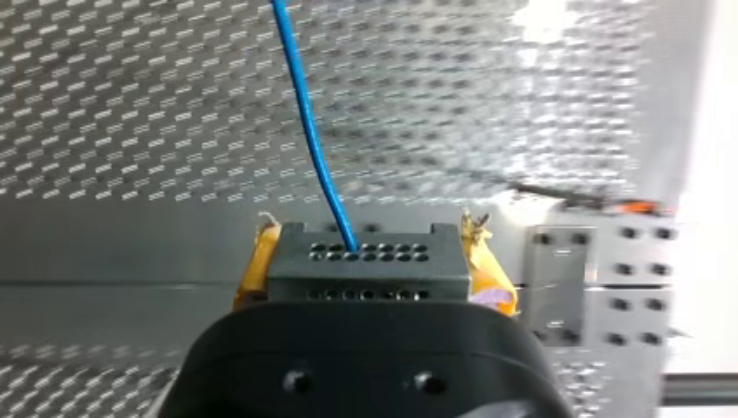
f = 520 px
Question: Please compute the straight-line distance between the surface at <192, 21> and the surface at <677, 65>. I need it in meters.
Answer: 0.380 meters

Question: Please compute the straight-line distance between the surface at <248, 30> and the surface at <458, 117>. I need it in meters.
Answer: 0.175 meters

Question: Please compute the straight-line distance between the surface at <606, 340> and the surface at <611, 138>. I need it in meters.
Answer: 0.169 meters

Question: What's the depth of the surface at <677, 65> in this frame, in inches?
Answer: 16.4 inches.

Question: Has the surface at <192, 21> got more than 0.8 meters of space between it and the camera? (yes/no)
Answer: no

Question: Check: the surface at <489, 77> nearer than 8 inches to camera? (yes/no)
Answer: no

